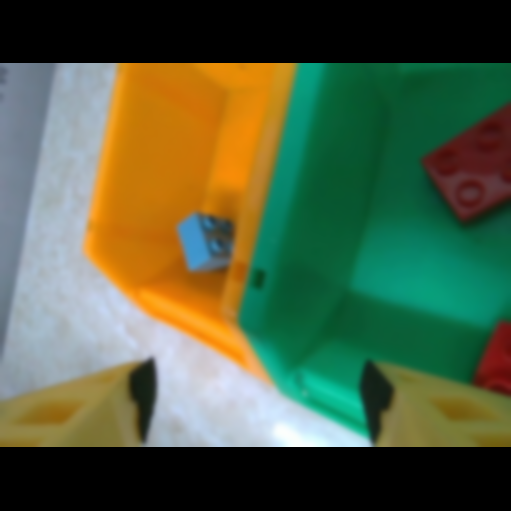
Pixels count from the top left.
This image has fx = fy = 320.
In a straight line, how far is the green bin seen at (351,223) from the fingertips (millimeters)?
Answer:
91
